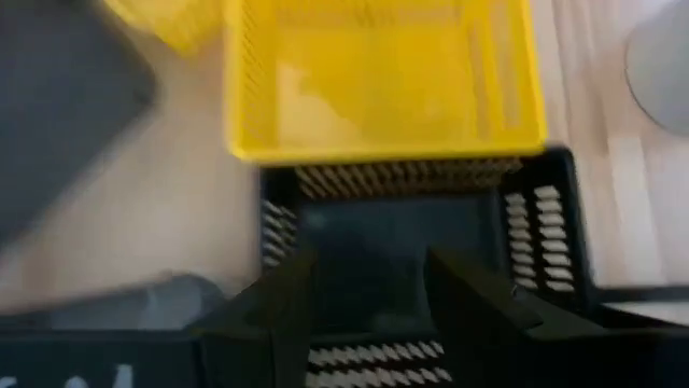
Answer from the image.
Q: The white cylinder near column 659, row 42 or the yellow basket near column 369, row 80: which is closer to the fingertips of the gripper?
A: the yellow basket
Q: Gripper needs clearance from the black basket near column 487, row 208. Right or left?
A: left
Q: Is the yellow basket near column 369, row 80 located up or down from the black basket near column 487, row 208, as seen in the picture?
A: up
